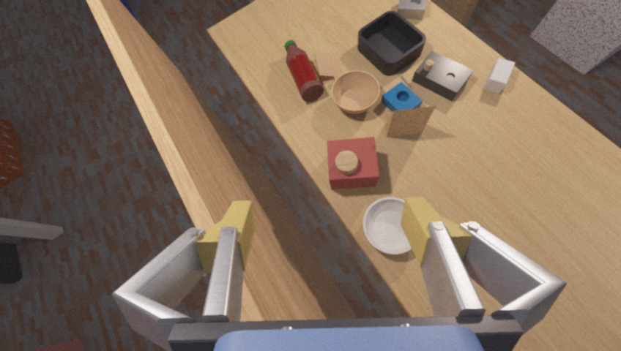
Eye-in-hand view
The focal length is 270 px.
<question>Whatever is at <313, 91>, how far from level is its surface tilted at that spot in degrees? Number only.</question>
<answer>90</answer>
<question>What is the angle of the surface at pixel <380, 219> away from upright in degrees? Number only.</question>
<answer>89</answer>
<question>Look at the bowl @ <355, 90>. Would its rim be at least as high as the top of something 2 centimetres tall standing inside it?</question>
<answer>yes</answer>
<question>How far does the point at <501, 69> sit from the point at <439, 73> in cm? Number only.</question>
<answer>13</answer>
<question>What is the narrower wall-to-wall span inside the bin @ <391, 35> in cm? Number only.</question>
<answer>10</answer>
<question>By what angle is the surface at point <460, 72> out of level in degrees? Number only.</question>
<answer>0</answer>
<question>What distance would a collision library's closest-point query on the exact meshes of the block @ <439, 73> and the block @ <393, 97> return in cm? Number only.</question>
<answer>3</answer>
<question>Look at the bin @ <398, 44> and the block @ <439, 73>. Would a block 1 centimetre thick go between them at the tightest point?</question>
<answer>yes</answer>
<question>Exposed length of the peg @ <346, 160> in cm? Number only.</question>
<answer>2</answer>
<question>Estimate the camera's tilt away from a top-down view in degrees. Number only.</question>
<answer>21</answer>
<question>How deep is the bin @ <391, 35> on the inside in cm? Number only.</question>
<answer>4</answer>
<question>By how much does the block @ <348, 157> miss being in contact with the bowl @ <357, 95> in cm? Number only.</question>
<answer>8</answer>
